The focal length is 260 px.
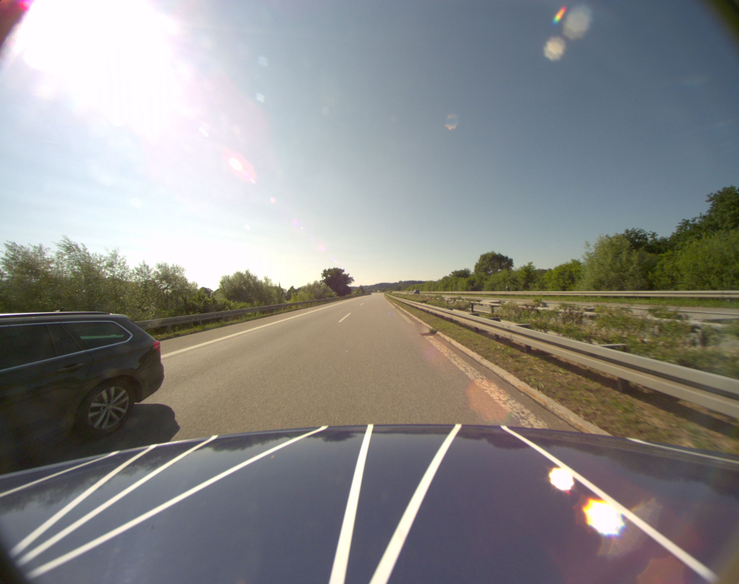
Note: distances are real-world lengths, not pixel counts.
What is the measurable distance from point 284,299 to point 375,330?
1156 inches

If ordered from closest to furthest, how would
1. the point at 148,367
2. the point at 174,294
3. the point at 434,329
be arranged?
the point at 148,367
the point at 434,329
the point at 174,294

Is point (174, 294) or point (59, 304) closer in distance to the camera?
point (59, 304)

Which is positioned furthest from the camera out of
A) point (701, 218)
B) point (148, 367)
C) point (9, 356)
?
point (701, 218)

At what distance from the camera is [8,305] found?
424 inches

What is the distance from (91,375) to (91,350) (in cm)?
31

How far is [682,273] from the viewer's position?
15.9 metres

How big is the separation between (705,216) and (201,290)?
2006 inches

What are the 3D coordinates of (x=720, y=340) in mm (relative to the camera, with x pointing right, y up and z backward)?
(4107, -532, -3045)

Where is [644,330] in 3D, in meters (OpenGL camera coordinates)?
(4.06, -0.53, -3.85)

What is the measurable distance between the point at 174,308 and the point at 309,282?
4220 cm

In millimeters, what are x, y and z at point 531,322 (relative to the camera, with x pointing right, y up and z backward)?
(3874, -654, -6271)

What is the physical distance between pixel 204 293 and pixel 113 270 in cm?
492

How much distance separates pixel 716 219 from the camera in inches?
951

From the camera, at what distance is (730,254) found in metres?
13.8

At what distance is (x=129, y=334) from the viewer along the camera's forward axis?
3484 millimetres

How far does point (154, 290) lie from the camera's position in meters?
18.5

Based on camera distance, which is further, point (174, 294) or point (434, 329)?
point (174, 294)

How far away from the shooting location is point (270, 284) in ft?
106

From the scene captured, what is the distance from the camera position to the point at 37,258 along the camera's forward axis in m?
11.9

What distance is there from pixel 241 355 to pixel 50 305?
38.6 feet

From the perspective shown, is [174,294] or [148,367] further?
[174,294]

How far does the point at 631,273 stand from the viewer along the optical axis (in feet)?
60.4
